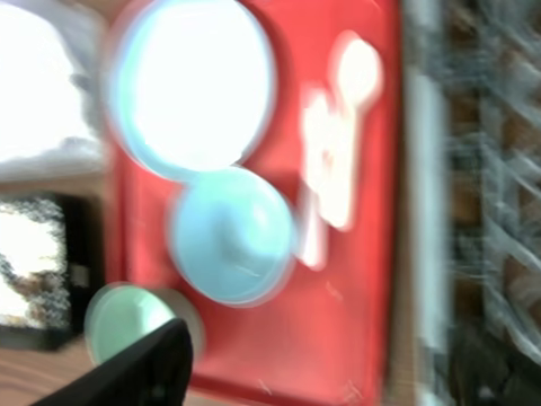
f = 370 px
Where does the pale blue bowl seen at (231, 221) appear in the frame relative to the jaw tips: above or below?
above
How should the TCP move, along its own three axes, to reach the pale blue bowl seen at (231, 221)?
left 9.2 cm, down 9.7 cm, forward 24.9 cm
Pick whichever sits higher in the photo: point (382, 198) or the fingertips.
point (382, 198)
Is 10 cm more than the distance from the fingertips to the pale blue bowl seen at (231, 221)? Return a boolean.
false
